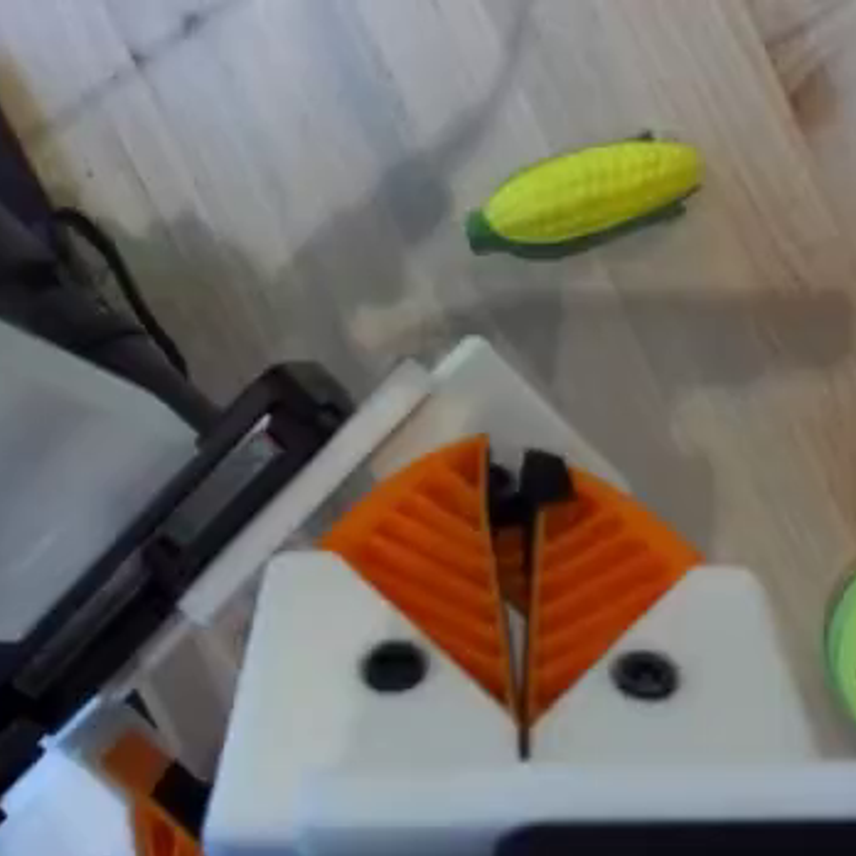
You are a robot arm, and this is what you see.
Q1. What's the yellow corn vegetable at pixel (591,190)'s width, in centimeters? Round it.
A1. To fit around the yellow corn vegetable at pixel (591,190), the fingers should spread 4 cm.

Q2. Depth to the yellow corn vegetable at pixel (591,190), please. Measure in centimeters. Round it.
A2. From the viewpoint of this photo, the yellow corn vegetable at pixel (591,190) is 33 cm away.

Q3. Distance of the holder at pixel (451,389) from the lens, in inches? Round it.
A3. In camera coordinates, the holder at pixel (451,389) has a depth of 8 in.

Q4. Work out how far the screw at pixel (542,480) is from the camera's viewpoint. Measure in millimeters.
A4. Along the camera's viewing axis, the screw at pixel (542,480) is 180 mm out.

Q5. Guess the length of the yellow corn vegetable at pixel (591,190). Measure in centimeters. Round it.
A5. The maximum extent of the yellow corn vegetable at pixel (591,190) is roughly 9 cm.

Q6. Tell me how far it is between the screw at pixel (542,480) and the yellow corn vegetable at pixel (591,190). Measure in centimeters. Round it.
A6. Between the screw at pixel (542,480) and the yellow corn vegetable at pixel (591,190), the distance is 18 cm.

